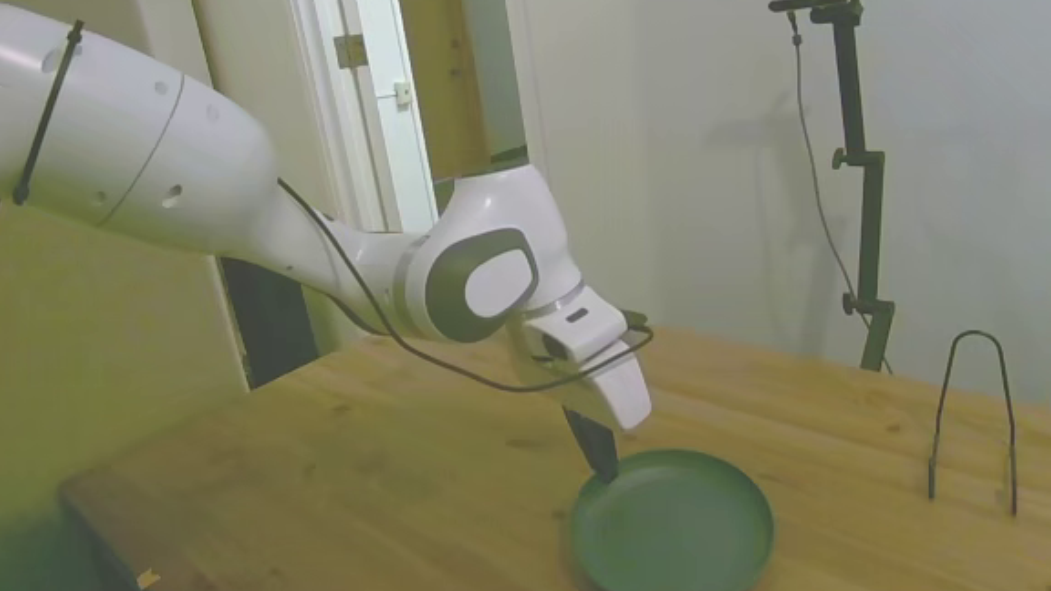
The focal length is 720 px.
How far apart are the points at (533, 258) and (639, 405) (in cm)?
16.2
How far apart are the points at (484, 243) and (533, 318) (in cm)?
10.2
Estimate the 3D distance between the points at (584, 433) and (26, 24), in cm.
55.9
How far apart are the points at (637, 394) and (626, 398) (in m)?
0.012
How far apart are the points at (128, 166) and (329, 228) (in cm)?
21.9
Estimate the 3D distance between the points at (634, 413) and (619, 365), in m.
0.045
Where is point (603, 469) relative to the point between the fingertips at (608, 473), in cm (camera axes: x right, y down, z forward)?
-0.6, -1.0, -1.8
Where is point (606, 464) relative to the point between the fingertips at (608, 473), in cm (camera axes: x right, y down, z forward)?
-0.3, -1.5, -1.6
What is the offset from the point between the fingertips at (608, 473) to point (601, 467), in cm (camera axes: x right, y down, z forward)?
-0.8, -1.3, -2.0
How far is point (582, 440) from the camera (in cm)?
73.6
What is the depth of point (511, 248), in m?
0.599
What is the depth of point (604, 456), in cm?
72.7
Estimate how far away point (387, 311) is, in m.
0.612
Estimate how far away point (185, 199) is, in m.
0.432
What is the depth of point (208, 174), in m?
0.437
